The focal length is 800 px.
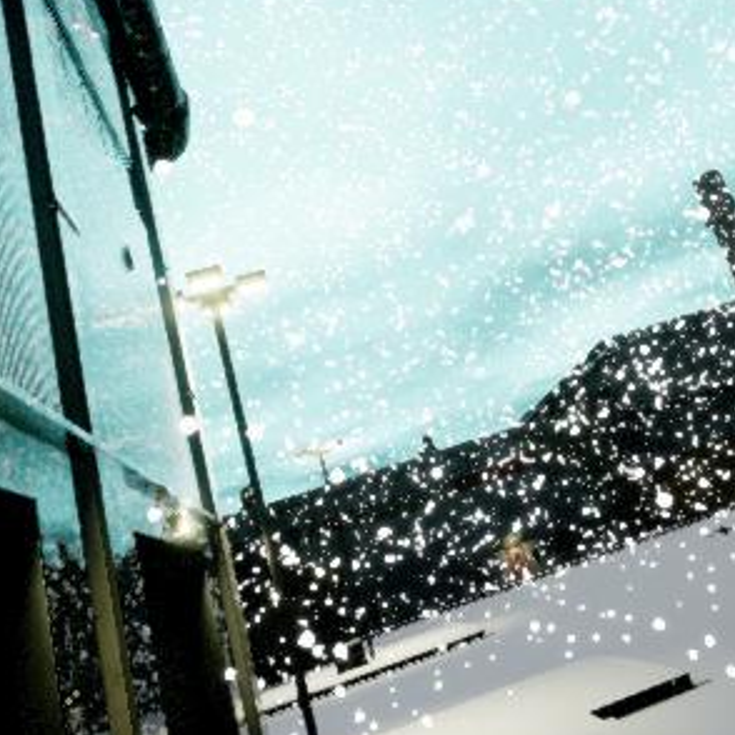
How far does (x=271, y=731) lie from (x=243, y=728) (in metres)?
16.7

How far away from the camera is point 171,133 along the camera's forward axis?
17541 mm

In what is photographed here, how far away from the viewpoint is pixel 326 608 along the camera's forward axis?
170 ft

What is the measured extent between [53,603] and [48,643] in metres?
0.28

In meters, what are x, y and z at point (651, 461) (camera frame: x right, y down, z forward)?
(24.16, 7.45, 67.94)

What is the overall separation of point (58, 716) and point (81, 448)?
211cm

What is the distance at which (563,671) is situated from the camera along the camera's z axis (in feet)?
63.4

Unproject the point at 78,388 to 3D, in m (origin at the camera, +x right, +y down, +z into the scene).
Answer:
(-2.57, 0.12, 7.52)

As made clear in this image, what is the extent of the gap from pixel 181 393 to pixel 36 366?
8786mm

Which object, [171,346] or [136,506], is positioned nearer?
[136,506]

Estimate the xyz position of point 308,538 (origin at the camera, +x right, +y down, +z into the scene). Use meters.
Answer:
(-4.15, 12.29, 63.57)

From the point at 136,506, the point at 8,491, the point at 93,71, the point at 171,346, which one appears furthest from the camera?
the point at 171,346

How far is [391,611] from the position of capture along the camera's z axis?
6234 centimetres

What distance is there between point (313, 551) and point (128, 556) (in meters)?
56.6

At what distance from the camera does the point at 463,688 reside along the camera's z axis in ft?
78.2

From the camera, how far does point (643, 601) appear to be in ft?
93.8

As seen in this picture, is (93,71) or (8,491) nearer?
(8,491)

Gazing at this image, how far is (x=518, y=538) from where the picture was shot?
6382 cm

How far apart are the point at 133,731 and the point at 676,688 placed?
11.1 meters

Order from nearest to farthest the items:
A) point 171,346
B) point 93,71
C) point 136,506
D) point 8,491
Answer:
1. point 8,491
2. point 136,506
3. point 93,71
4. point 171,346

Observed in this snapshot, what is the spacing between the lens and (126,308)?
1202cm

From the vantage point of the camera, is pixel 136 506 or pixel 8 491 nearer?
pixel 8 491

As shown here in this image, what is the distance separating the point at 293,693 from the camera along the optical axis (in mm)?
36580
